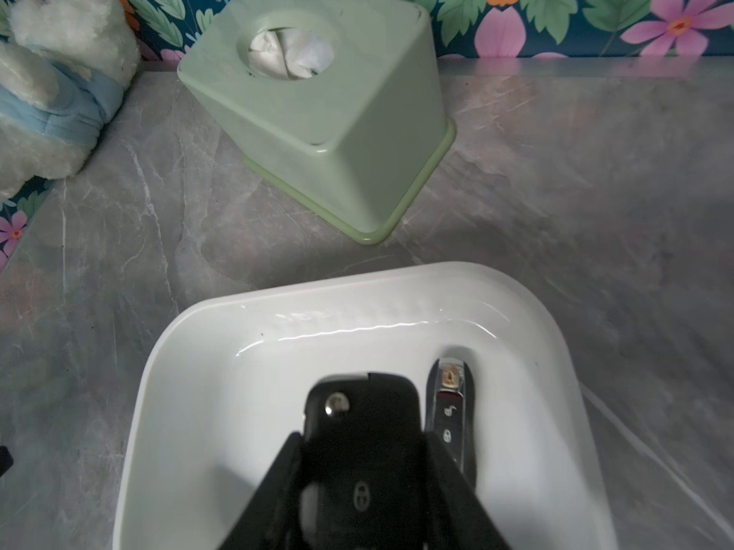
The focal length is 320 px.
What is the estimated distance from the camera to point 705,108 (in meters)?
0.221

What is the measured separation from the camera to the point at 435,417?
18.8 centimetres

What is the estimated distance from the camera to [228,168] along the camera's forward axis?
328 mm

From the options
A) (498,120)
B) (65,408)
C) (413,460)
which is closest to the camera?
(413,460)

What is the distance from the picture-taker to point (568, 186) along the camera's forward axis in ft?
0.751

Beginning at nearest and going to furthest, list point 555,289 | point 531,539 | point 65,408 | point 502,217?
point 531,539 < point 555,289 < point 502,217 < point 65,408

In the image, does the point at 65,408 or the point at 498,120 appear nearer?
the point at 498,120

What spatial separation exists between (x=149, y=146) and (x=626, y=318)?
492 millimetres

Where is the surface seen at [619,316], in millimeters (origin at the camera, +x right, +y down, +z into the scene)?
(150, 23, 198)

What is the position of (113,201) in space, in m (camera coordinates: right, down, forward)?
(-0.305, -0.082, 0.367)

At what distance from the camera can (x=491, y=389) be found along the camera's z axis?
200 mm

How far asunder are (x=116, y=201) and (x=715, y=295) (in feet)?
1.760

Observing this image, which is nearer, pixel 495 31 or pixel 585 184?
pixel 585 184

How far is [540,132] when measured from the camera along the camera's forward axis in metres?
0.247

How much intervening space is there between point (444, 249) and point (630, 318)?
0.115 m

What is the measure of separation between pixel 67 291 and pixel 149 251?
11.8 centimetres

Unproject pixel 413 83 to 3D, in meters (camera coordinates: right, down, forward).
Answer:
(0.028, -0.111, 0.197)

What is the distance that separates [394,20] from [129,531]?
1.019ft

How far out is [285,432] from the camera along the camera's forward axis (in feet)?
0.741

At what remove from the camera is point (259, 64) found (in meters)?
0.226

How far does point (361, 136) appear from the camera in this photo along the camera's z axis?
185mm

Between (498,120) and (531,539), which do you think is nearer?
(531,539)

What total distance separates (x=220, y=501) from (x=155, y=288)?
7.52 inches
